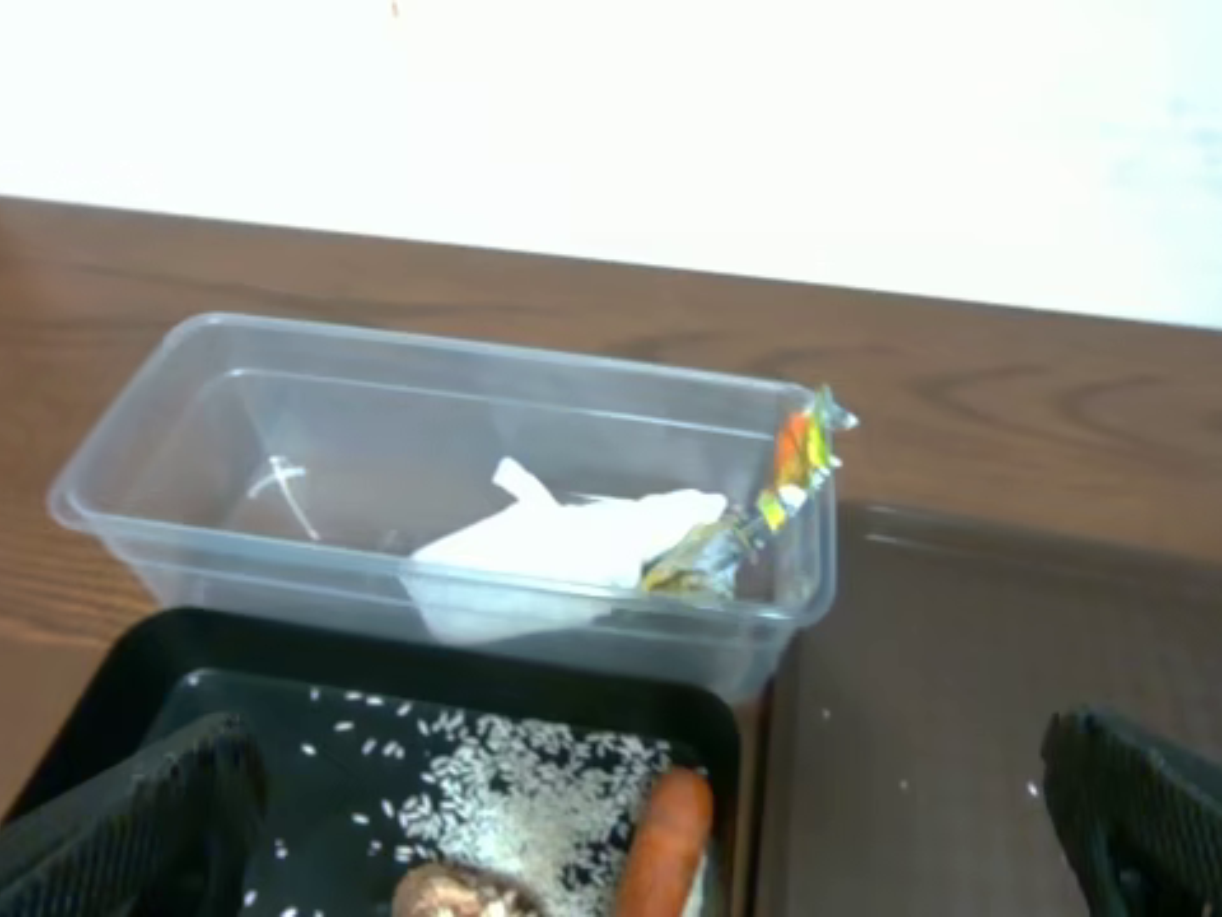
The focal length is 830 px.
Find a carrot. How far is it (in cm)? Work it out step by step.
Pixel: (678, 816)
Opposite edges: (636, 838), (702, 857)
Size in the image = √((702 - 636)² + (857 - 838)²) = 69 px
True size ≈ 2.7 cm
Depth = focal length × true size / size in the image = 830 × 2.7 / 69 = 32.5 cm
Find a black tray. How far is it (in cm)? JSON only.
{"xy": [197, 663], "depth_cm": 37.9}
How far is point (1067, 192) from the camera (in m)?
0.547
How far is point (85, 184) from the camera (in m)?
0.614
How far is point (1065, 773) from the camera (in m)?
0.093
